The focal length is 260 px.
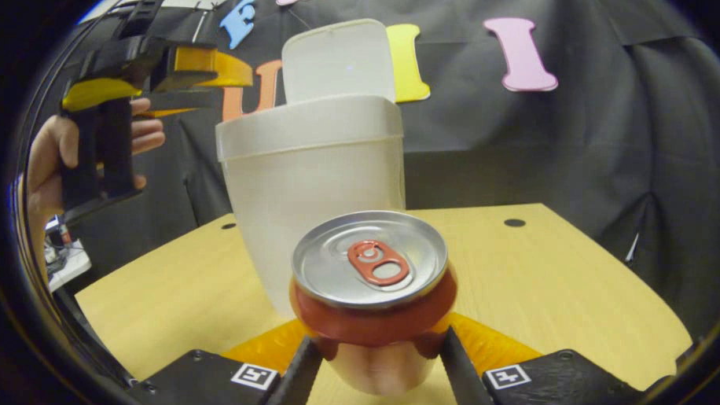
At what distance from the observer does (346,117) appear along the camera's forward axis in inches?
8.12

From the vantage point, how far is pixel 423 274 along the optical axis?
7.9cm

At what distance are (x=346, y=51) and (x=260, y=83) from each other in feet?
2.004

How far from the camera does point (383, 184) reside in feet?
0.796

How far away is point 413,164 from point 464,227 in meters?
0.249

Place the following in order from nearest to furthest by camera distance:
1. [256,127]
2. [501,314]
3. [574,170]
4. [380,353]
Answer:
1. [380,353]
2. [256,127]
3. [501,314]
4. [574,170]

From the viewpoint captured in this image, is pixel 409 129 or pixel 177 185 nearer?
pixel 409 129

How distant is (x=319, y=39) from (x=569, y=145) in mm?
686

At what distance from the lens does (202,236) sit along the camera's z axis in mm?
713

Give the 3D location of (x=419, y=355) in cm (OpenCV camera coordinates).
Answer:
(2.3, 7.4, 8.6)

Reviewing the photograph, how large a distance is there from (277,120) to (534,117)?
0.641 m

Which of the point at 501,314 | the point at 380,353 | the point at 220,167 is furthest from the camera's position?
the point at 220,167

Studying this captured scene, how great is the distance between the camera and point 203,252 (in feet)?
1.884

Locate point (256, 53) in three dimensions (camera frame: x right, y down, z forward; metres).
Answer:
(-0.430, -0.668, 0.766)

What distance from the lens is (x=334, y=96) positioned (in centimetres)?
20.0

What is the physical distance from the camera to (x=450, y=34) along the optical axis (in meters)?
0.532

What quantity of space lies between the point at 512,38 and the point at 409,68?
0.333 m

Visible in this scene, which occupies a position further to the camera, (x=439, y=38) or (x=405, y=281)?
(x=439, y=38)

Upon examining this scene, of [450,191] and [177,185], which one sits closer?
[450,191]

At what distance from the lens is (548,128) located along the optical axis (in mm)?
509

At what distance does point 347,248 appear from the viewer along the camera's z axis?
0.093m

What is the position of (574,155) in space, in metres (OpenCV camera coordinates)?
(0.600, -0.156, 0.500)
